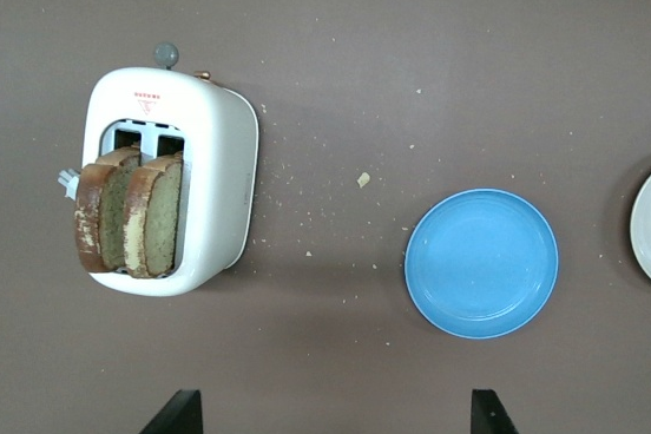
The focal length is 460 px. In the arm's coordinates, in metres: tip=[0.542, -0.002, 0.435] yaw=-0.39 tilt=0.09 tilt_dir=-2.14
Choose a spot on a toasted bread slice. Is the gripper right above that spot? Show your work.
Toasted bread slice: pixel (102, 185)
Going straight down, the gripper lands at: (364, 215)
Error right in the picture ~ -0.210 m
Error up in the picture ~ 0.062 m
Picture right, in the arm's axes = (cos(yaw), sin(yaw)) = (cos(-0.39), sin(-0.39)) = (0.925, -0.380)
Picture up, in the arm's axes = (-sin(yaw), cos(yaw)) = (0.380, 0.925)
Move = error right * picture right + error up * picture up = -0.210 * (0.925, -0.380) + 0.062 * (0.380, 0.925) = (-0.171, 0.137) m
New position = tip + move = (0.542, -0.002) + (-0.171, 0.137) = (0.371, 0.135) m
Distance to move = sqrt((-0.171)**2 + 0.137**2) = 0.219 m
Lined up (within 0.02 m)? 0.219 >= 0.02, so no
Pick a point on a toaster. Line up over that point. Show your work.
Toaster: pixel (163, 110)
Going straight down, the gripper lands at: (364, 215)
Error right in the picture ~ -0.183 m
Error up in the picture ~ 0.127 m
Picture right, in the arm's axes = (cos(yaw), sin(yaw)) = (cos(-0.39), sin(-0.39)) = (0.925, -0.380)
Picture up, in the arm's axes = (-sin(yaw), cos(yaw)) = (0.380, 0.925)
Move = error right * picture right + error up * picture up = -0.183 * (0.925, -0.380) + 0.127 * (0.380, 0.925) = (-0.121, 0.187) m
New position = tip + move = (0.542, -0.002) + (-0.121, 0.187) = (0.421, 0.185) m
Distance to move = sqrt((-0.121)**2 + 0.187**2) = 0.223 m
Lined up to begin with (within 0.02 m)? 0.223 >= 0.02, so no
